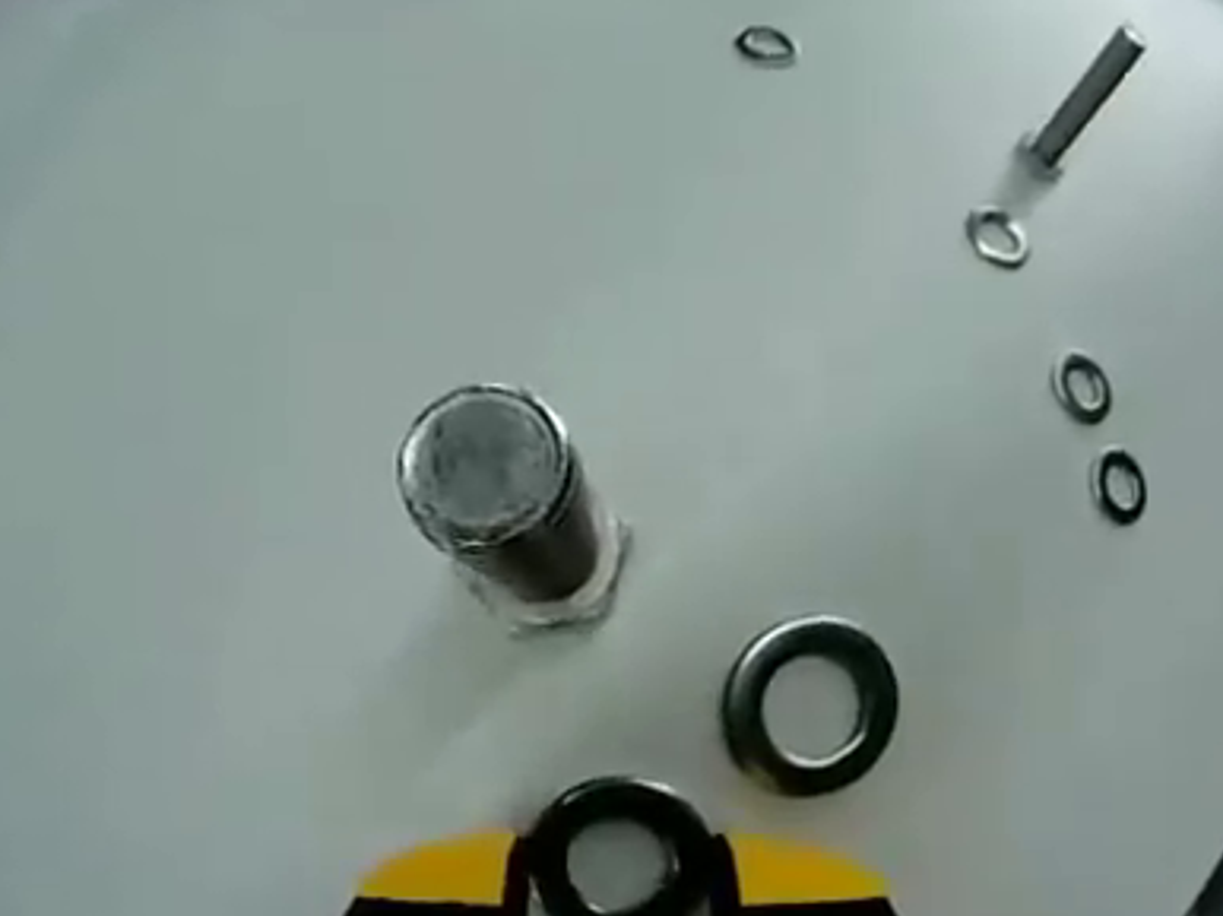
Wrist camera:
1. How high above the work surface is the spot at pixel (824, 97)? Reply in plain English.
It's 0.0 centimeters up.
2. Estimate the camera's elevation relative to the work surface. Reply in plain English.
The camera is at 13.3 centimeters.
